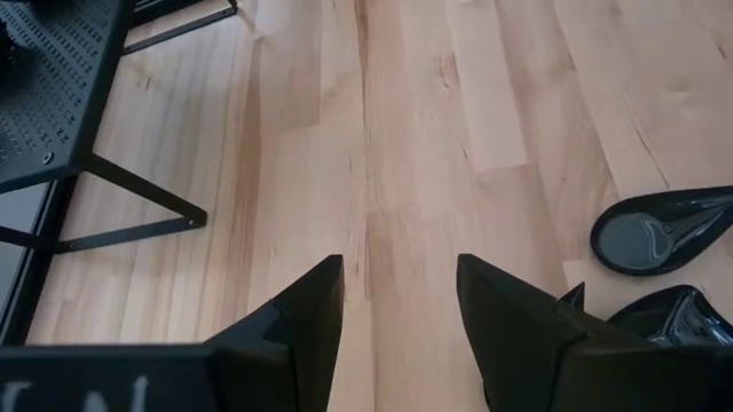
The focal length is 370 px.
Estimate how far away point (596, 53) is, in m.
0.302
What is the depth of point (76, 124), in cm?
26.2
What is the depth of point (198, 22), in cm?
50.9
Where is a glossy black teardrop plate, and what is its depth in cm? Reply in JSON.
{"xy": [657, 228], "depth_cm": 23.0}
